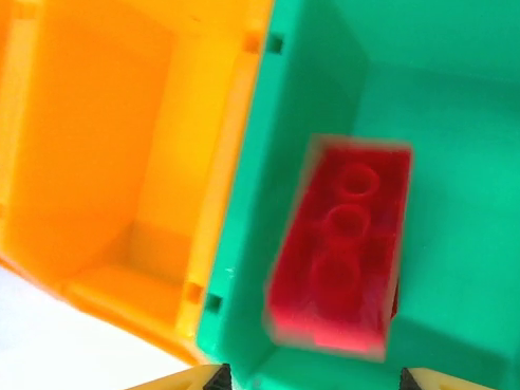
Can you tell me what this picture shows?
A blurry red toy brick is seen over a green container, with an orange container beside it and gripper tips at the bottom edge.
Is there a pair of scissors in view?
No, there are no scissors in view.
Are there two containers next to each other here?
Yes, two containers sit side by side.
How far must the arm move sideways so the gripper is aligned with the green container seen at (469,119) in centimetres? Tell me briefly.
7 cm to the right, approximately.
